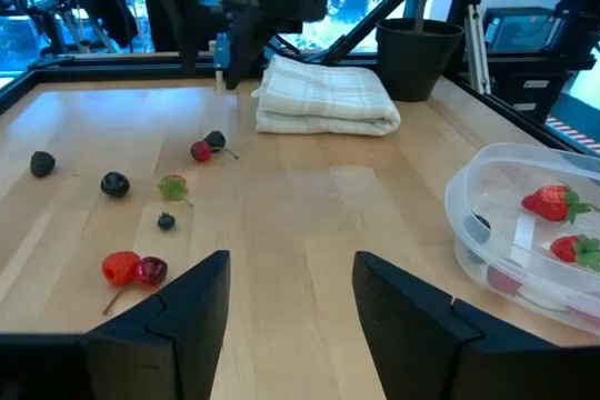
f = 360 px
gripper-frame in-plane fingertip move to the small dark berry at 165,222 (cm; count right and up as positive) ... [-9.2, -6.3]
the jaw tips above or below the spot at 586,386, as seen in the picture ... above
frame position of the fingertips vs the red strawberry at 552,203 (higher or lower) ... lower
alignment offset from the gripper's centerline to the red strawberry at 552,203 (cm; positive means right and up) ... [23.8, -4.8]
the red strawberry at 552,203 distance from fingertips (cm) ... 30.8
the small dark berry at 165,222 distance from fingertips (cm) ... 21.4
